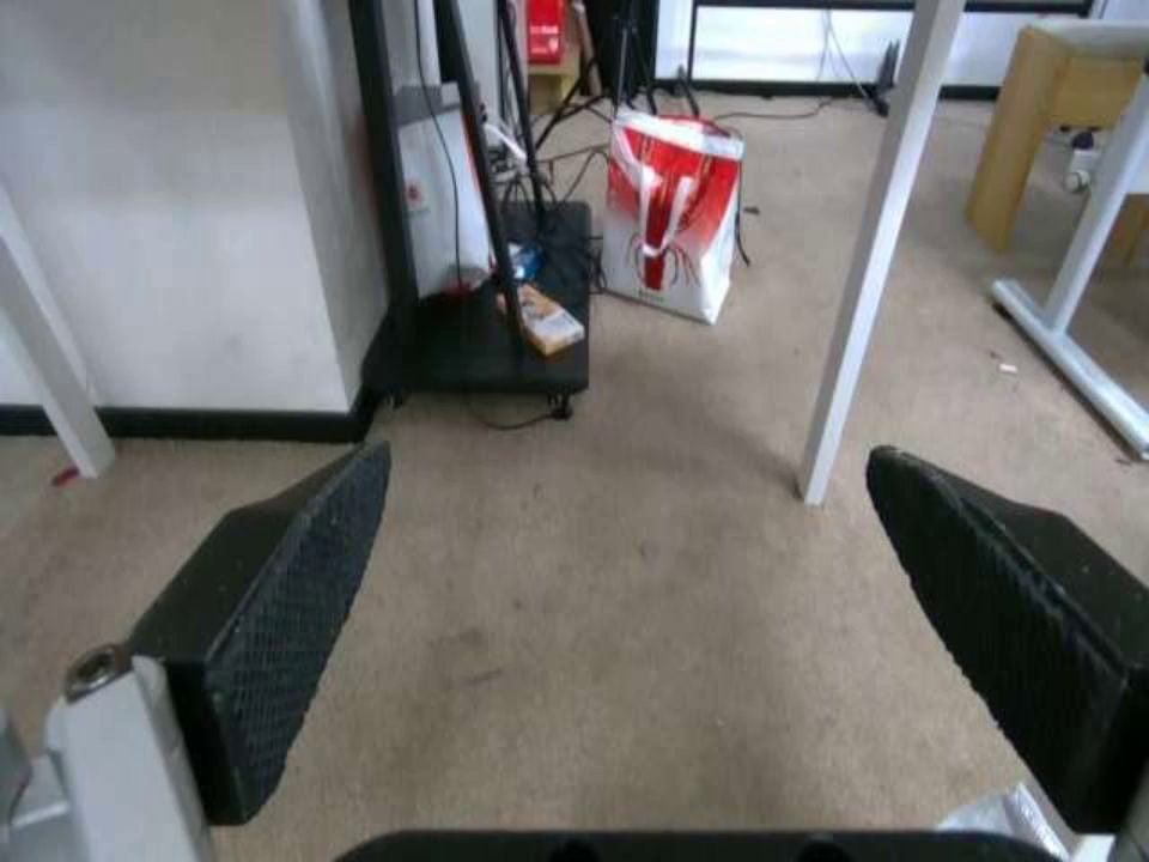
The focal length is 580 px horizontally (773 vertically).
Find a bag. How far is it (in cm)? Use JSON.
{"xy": [672, 183], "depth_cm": 119.9}
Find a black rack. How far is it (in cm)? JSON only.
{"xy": [449, 343], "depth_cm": 109.2}
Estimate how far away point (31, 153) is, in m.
0.800
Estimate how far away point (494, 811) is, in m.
0.629
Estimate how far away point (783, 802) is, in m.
0.630
